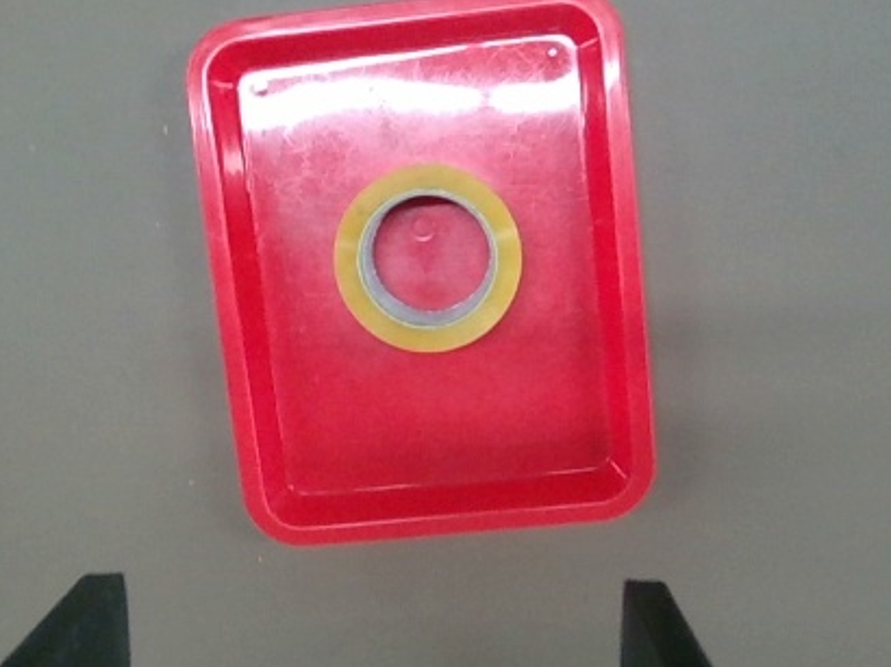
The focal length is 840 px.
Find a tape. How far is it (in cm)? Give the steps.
Location: (416, 329)
Edge pixels: (335, 258), (520, 258)
Apparent size = 520 - 335 = 185 px
Actual size ≈ 11.0 cm
Depth = focal length * actual size / apparent size = 840 * 11.0 / 185 = 49.9 cm
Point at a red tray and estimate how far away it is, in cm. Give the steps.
Location: (396, 416)
Edge pixels: (400, 3), (446, 531)
Apparent size = sqrt((446 - 400)^2 + (531 - 3)^2) = 530 px
Actual size ≈ 33.1 cm
Depth = focal length * actual size / apparent size = 840 * 33.1 / 530 = 52.5 cm
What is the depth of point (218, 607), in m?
0.586
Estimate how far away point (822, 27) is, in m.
0.522
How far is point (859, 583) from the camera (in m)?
0.565
